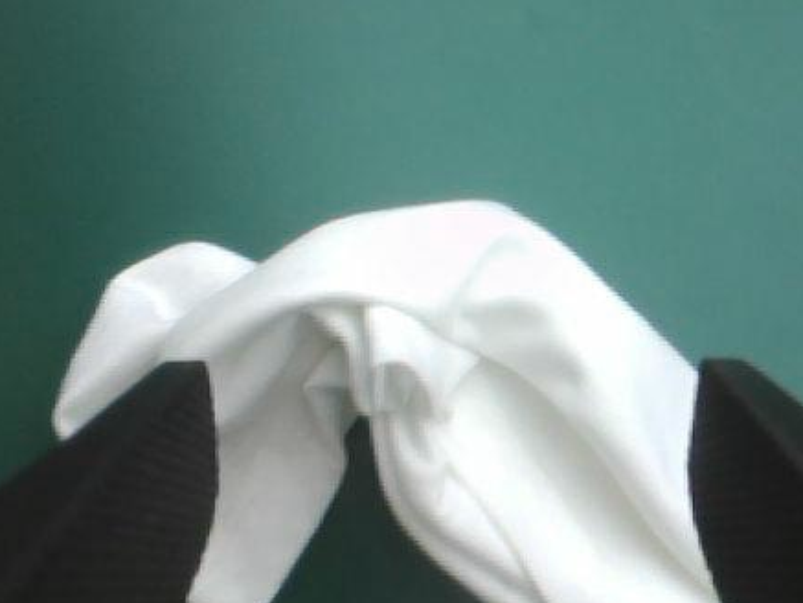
* **hand lateral shift for the T-shirt near [478, 287]:** Right by 0.006 meters
* **the T-shirt near [478, 287] forward offset from the gripper tips along the approach axis:** 0.097 meters
